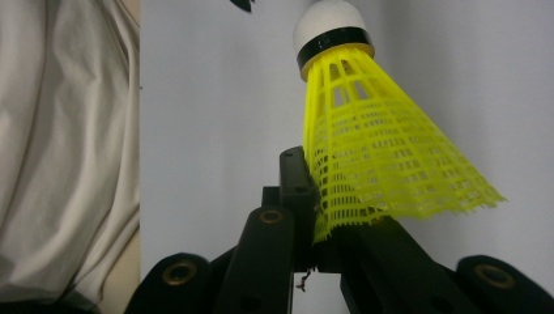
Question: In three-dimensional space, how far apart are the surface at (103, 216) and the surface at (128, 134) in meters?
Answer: about 0.080m

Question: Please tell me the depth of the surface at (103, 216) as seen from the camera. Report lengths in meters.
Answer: about 0.261m

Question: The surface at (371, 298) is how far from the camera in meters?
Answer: about 0.062m

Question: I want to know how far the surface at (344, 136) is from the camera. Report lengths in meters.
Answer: about 0.073m

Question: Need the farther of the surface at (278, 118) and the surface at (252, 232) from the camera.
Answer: the surface at (278, 118)

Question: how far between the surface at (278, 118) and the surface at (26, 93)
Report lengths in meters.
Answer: about 0.194m

